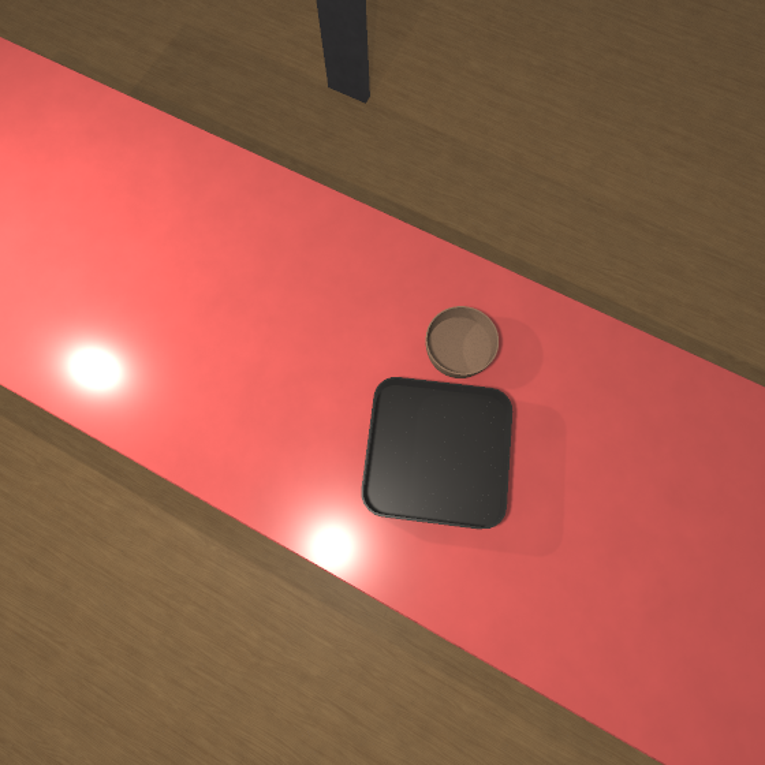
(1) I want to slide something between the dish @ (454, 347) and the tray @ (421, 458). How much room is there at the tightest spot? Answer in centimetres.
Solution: ~1.5 cm
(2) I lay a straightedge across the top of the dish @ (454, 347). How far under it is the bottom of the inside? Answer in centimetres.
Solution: ~3.0 cm
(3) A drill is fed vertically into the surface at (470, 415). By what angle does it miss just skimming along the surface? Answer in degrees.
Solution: ~90°
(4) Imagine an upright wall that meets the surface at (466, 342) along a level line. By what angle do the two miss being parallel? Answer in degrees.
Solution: ~90°
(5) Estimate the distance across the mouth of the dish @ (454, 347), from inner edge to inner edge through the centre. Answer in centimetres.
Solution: ~10.2 cm
